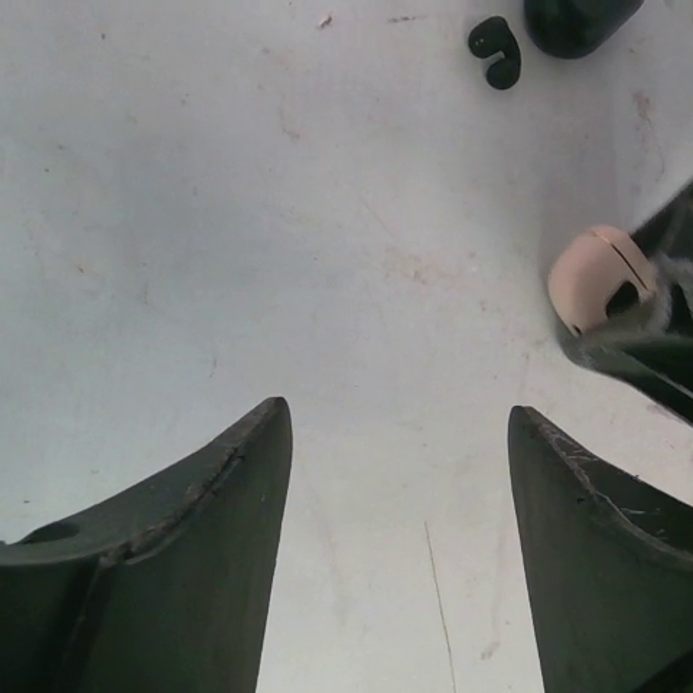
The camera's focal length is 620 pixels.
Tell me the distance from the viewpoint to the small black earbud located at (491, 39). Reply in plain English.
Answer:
I'd estimate 24.0 cm.
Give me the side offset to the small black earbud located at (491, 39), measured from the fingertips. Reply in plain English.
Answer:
Roughly 3.7 cm right for the small black earbud located at (491, 39).
